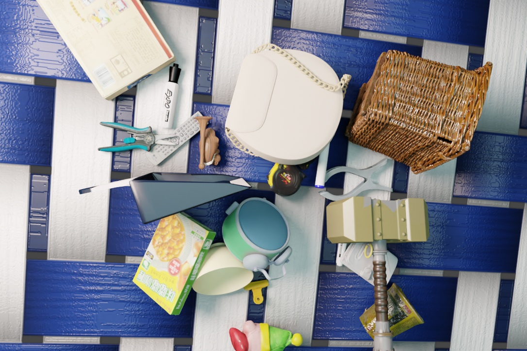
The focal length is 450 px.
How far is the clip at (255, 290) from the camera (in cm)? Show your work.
Edge pixels: (244, 287), (266, 286)
Actual size ≈ 4.6 cm
Apparent size = √((266 - 244)² + (287 - 286)²) = 22 px
Depth = focal length · actual size / apparent size = 450 · 4.6 / 22 = 94.1 cm
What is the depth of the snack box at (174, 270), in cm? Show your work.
Edge pixels: (193, 218), (154, 301)
Actual size ≈ 17.5 cm
Apparent size = √((193 - 154)² + (301 - 218)²) = 92 px
Depth = focal length · actual size / apparent size = 450 · 17.5 / 92 = 85.6 cm
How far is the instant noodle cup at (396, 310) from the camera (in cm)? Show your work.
Edge pixels: (365, 331), (408, 300)
Actual size ≈ 11.2 cm
Apparent size = √((408 - 365)² + (331 - 300)²) = 53 px
Depth = focal length · actual size / apparent size = 450 · 11.2 / 53 = 95.1 cm
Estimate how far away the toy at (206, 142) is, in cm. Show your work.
Edge pixels: (199, 116), (203, 169)
Actual size ≈ 10.4 cm
Apparent size = √((203 - 199)² + (169 - 116)²) = 53 px
Depth = focal length · actual size / apparent size = 450 · 10.4 / 53 = 88.3 cm
